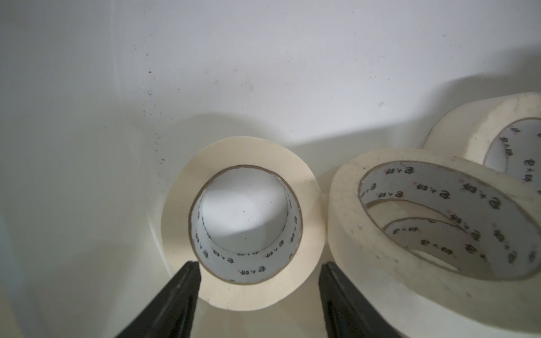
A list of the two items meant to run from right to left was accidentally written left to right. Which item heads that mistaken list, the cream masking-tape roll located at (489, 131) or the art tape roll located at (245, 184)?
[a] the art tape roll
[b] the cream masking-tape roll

[a]

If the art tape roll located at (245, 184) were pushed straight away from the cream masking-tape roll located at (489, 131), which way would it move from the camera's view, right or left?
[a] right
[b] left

[b]

